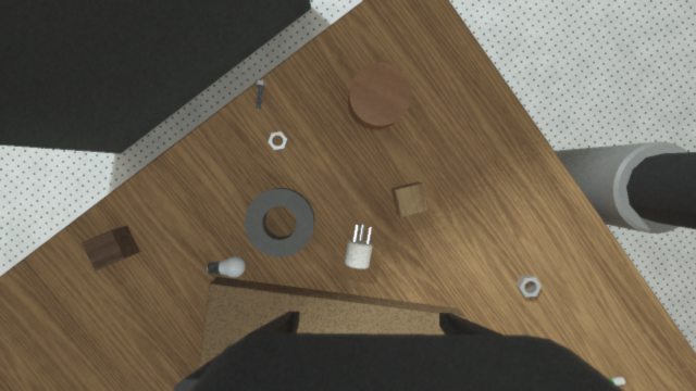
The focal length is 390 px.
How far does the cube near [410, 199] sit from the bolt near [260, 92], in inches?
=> 6.9
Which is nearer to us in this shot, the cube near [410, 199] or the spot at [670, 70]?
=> cube near [410, 199]
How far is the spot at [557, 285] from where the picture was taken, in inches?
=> 15.9
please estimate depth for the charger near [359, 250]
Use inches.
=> 14.2
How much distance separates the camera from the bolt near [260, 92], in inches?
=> 14.7
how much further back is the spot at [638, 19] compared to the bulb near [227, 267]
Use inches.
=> 25.7
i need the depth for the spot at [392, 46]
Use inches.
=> 15.0
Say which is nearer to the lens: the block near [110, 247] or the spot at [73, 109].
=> block near [110, 247]
